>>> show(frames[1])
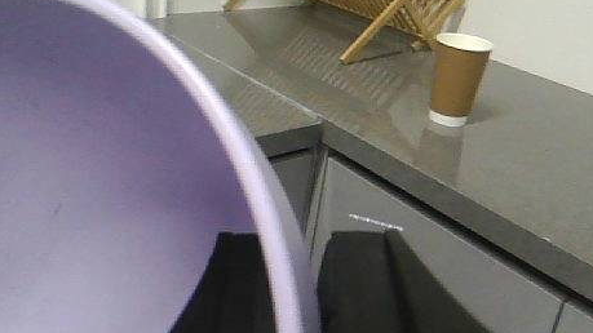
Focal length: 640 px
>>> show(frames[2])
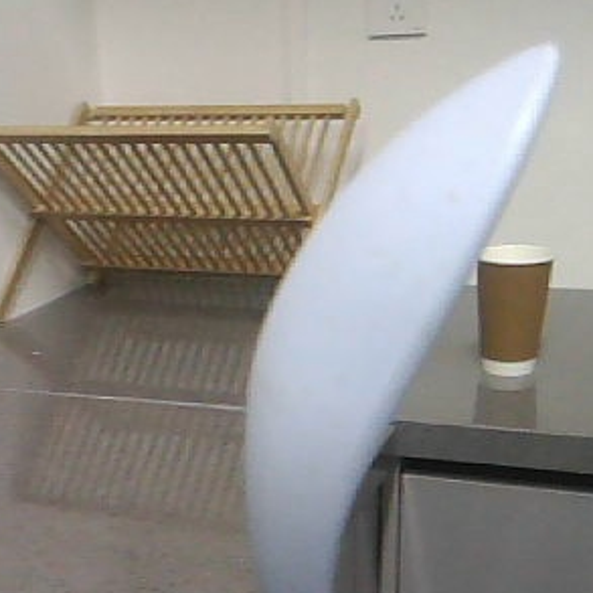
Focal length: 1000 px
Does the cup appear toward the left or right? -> right
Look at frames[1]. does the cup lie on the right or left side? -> right
